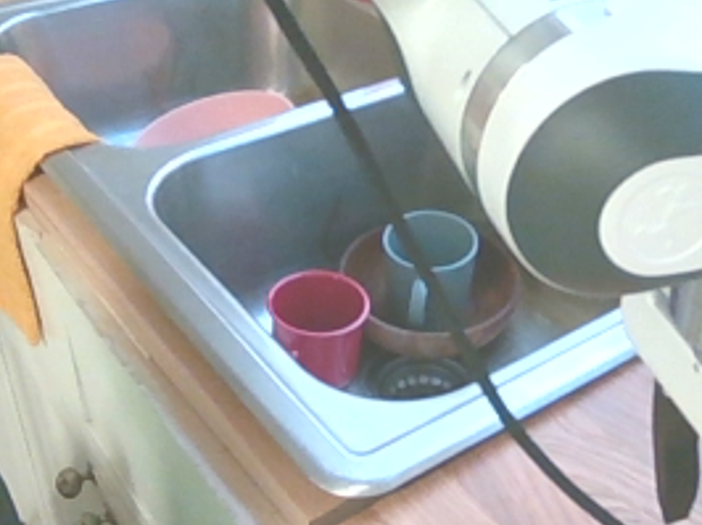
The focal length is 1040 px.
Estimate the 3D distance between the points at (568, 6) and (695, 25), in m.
0.047
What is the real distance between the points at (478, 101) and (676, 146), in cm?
7.5
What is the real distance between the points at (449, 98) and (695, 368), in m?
0.191
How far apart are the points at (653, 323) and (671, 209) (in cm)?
20.1
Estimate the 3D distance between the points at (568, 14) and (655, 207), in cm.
7.4
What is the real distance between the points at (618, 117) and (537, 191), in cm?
3.4
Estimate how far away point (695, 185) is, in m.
0.324
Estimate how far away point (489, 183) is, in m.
0.351
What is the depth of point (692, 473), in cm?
55.4
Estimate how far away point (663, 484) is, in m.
0.556
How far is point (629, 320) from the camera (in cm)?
54.4
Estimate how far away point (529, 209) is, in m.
0.334
